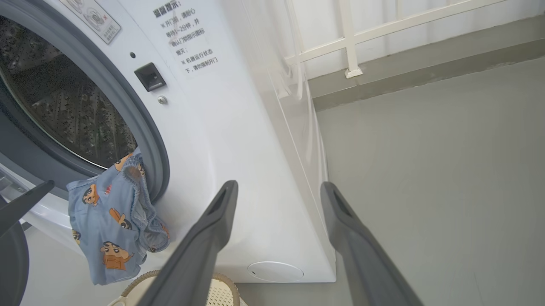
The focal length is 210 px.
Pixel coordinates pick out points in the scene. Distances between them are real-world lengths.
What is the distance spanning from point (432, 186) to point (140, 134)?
59.7cm

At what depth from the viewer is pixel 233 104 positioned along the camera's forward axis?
17.3 cm

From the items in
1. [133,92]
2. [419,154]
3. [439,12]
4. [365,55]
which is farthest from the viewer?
[365,55]

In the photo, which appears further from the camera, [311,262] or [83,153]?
[83,153]

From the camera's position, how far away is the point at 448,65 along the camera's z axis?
0.761 m

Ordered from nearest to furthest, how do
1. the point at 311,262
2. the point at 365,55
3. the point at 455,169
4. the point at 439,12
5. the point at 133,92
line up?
the point at 133,92
the point at 311,262
the point at 455,169
the point at 439,12
the point at 365,55

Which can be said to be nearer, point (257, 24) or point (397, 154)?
point (257, 24)

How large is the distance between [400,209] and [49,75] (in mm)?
803

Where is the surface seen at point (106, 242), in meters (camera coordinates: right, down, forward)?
(-0.223, 0.122, 0.277)

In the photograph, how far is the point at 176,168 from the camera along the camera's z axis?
0.264 m

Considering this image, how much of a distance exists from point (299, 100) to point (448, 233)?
395 millimetres

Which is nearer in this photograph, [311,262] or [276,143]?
[276,143]

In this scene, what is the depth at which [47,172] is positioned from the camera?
33.6 cm

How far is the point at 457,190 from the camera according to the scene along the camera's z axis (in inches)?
18.12

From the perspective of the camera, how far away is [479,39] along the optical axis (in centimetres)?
77.6

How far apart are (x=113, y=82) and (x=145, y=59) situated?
0.151 ft

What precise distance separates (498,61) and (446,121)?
0.385 meters

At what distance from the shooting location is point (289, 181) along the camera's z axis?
224 millimetres

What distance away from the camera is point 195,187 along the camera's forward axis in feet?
0.919

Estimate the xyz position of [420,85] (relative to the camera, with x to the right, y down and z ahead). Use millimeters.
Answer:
(598, -271, 824)

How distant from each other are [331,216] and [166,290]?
62mm

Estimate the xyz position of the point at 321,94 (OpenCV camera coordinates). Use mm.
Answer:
(213, -250, 896)

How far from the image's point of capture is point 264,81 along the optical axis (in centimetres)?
17.6
